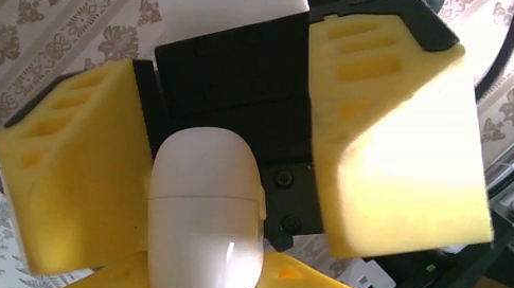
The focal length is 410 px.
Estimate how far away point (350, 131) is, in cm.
5.5
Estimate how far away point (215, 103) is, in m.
0.14
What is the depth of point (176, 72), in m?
0.14
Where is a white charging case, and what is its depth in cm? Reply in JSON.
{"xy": [204, 252], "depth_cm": 6.7}
